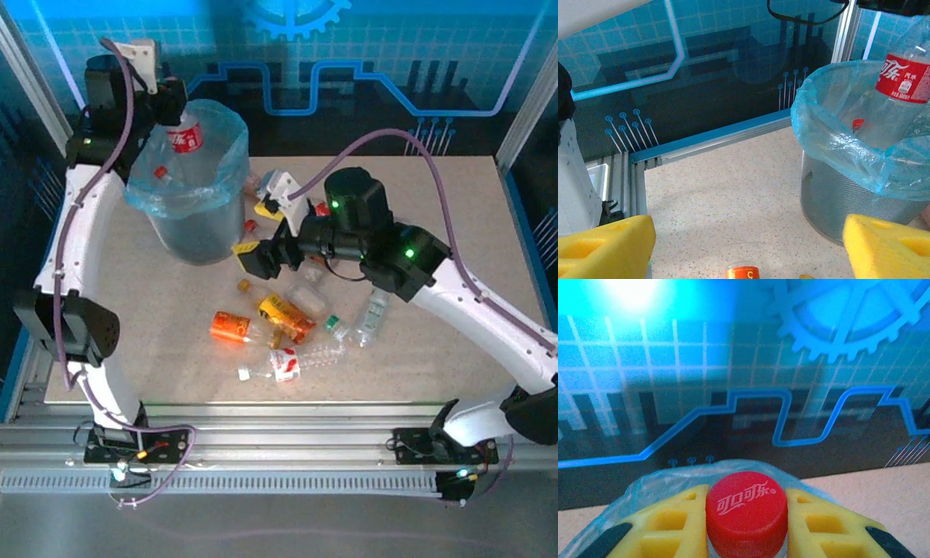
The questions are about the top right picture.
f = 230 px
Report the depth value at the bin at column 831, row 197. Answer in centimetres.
Maybe 38cm.
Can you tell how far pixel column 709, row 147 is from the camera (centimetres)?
About 70cm.
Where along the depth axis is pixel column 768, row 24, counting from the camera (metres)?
Its depth is about 0.61m.
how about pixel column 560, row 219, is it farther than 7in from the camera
Yes
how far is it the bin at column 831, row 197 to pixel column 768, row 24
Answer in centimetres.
That's roughly 48cm.
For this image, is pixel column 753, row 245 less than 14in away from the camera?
No
